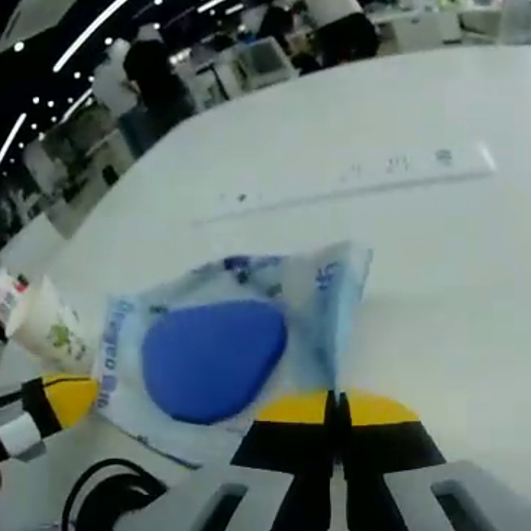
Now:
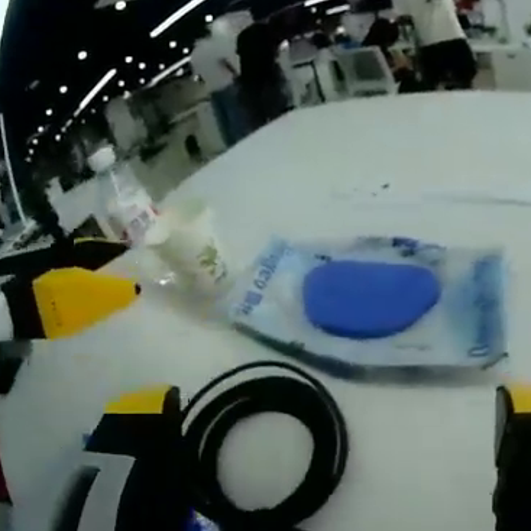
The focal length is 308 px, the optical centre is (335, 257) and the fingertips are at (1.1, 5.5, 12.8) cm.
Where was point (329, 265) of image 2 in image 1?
[165, 320]
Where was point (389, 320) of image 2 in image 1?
[231, 390]
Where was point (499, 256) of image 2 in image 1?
[344, 262]
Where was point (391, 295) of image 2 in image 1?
[230, 351]
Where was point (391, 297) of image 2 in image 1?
[230, 353]
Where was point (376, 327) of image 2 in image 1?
[217, 405]
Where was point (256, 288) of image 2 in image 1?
[108, 369]
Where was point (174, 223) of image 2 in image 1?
[28, 302]
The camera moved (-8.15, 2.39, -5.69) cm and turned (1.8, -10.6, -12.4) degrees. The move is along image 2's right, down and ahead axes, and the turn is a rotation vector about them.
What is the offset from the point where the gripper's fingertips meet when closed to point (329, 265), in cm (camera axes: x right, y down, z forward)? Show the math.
Same point in image 1: (165, 320)
Lens distortion: too large to triangulate
Estimated depth ≈ 26.1 cm
Right of the camera = (x - centre x) * depth / focal length = (329 - 335) * 26.1 / 308 = -0.5 cm
Down from the camera = (y - centre y) * depth / focal length = (265 - 257) * 26.1 / 308 = 0.7 cm
Offset = (right, down, depth) - fingertips = (-0.5, 0.7, 26.1) - (1.1, 5.5, 12.8) = (-1.6, -4.8, 13.3) cm
Between the fingers? no
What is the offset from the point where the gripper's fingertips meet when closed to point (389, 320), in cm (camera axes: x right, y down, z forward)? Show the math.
Same point in image 1: (231, 390)
Lens distortion: too large to triangulate
Estimated depth ≈ 19.9 cm
Right of the camera ≈ 3.6 cm
Down from the camera ≈ 4.2 cm
Offset = (right, down, depth) - fingertips = (3.6, 4.2, 19.9) - (1.1, 5.5, 12.8) = (2.5, -1.3, 7.1) cm
Between the fingers? no
